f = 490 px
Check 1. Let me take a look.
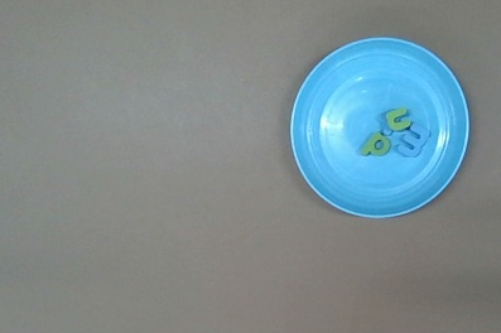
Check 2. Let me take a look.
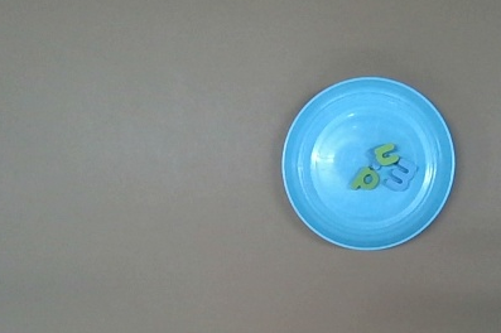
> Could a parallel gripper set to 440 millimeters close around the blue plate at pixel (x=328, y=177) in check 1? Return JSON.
{"result": true}
